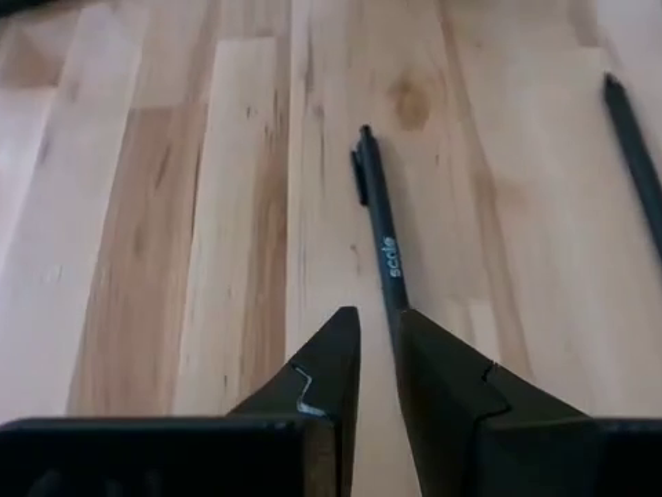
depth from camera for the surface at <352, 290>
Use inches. 7.6 in
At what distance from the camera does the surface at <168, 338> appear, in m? 0.188 m
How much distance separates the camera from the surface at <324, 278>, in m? 0.196 m
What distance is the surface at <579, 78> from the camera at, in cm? 23.6 cm
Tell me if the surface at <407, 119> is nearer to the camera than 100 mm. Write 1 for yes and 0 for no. 0
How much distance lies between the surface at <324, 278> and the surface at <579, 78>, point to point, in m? 0.177 m
